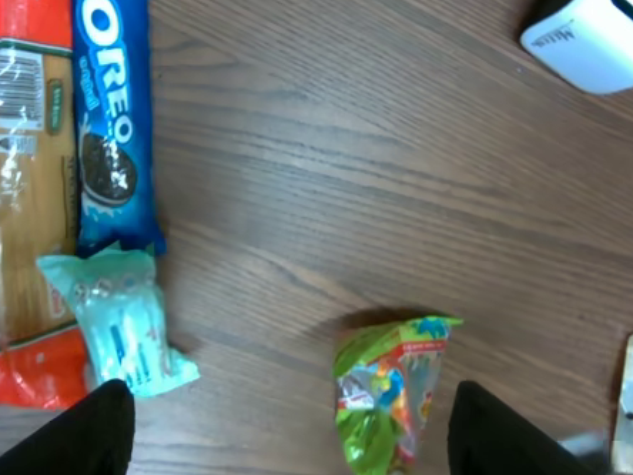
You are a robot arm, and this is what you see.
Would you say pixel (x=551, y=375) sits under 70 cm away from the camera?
Yep.
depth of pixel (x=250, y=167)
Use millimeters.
342
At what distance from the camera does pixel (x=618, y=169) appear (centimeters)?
41.5
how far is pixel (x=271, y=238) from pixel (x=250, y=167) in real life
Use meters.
0.057
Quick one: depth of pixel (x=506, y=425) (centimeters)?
7.6
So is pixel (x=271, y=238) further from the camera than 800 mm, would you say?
Nope.
